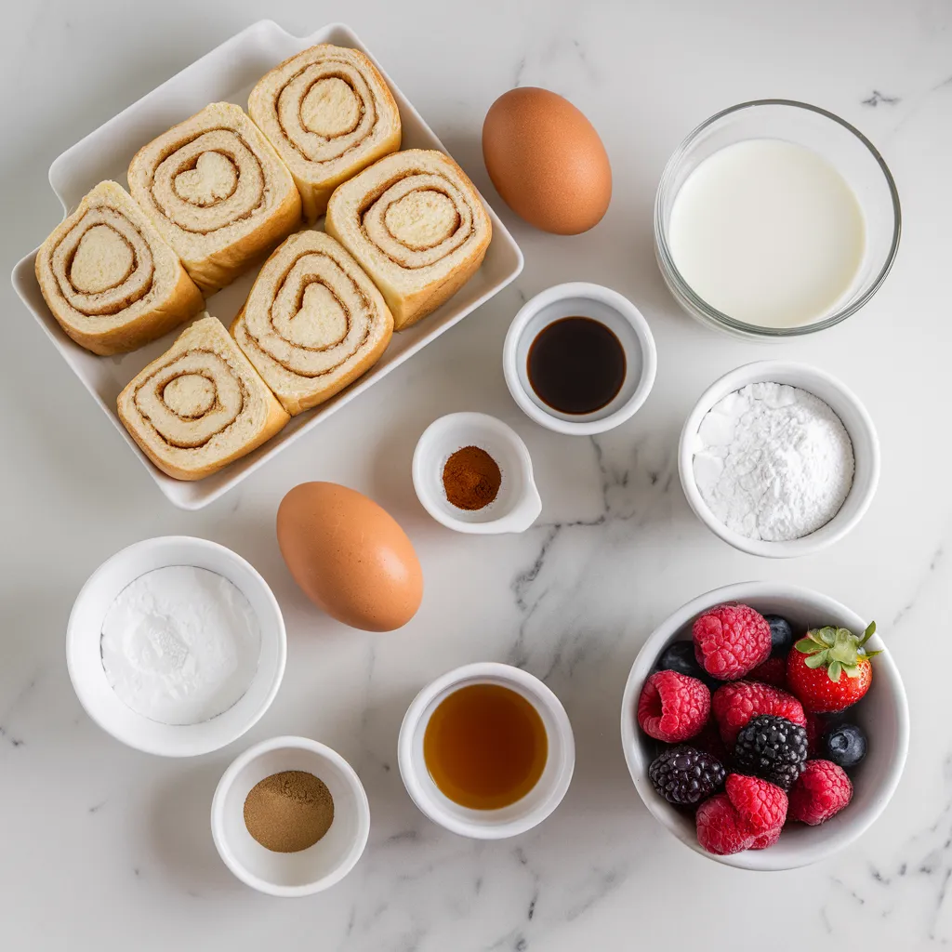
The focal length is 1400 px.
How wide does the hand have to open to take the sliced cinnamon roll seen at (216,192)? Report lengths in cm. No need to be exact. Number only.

5

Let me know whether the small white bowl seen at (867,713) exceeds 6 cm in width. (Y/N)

Y

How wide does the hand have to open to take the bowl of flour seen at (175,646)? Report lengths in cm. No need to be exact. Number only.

8

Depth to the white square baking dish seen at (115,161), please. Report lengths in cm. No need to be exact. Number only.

54

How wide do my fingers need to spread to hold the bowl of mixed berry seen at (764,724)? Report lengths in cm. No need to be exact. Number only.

10

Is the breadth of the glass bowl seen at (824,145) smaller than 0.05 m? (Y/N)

N

